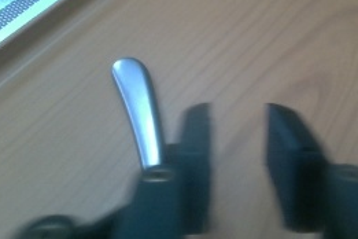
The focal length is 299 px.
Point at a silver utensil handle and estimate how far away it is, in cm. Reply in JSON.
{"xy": [136, 106], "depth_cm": 15.1}
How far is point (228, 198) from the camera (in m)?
0.138
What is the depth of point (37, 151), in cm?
13.9
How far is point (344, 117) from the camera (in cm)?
16.1
